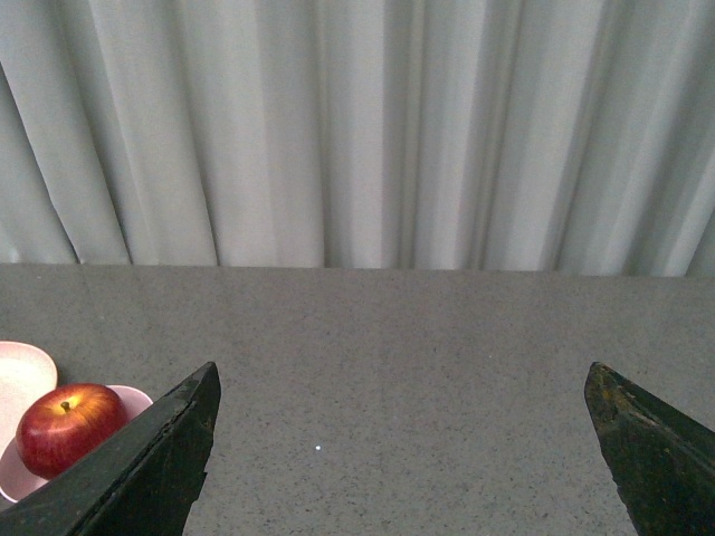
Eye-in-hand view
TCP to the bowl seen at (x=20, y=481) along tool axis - 15 cm
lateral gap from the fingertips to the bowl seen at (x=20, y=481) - 29 cm left
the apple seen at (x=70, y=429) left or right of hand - left
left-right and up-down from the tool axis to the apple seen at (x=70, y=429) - 23 cm left, then 21 cm down
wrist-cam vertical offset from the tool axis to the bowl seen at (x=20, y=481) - 26 cm down
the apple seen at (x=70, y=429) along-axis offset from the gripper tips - 16 cm
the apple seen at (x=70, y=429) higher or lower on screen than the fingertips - lower
